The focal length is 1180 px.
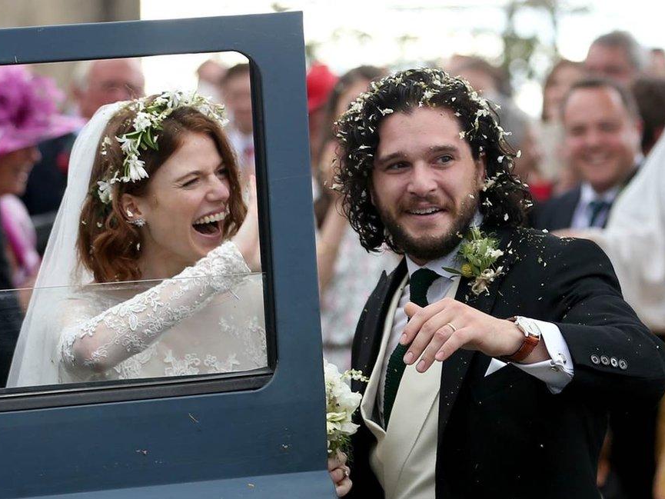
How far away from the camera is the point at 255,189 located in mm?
2226

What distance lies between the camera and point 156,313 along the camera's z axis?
7.37 ft

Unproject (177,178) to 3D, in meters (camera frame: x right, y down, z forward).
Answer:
(-0.32, -0.15, 2.45)

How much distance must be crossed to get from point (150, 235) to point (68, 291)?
257mm

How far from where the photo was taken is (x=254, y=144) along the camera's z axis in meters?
2.21

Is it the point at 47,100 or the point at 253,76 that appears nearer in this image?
the point at 253,76

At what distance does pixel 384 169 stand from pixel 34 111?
3.23 m

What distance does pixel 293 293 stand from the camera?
2.18 metres

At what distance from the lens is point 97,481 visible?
2.14 meters

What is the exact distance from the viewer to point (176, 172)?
2.45 m

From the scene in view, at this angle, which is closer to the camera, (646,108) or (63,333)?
(63,333)

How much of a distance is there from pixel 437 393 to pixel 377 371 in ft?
0.78

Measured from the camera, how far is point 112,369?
89.9 inches

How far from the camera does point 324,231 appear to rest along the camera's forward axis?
4832mm

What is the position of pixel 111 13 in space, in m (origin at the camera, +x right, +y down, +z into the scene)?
(-1.29, -1.37, 6.84)

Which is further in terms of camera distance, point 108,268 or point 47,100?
point 47,100

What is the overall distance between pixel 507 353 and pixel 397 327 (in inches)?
24.6

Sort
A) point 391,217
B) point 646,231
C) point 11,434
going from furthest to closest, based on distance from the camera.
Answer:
point 646,231, point 391,217, point 11,434

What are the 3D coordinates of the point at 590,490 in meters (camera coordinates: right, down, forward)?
(0.55, 0.52, 2.53)

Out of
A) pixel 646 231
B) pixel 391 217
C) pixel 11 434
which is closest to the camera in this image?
pixel 11 434

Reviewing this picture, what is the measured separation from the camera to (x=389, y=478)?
264 centimetres

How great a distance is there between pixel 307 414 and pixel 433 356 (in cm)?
26

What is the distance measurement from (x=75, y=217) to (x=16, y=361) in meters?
0.40
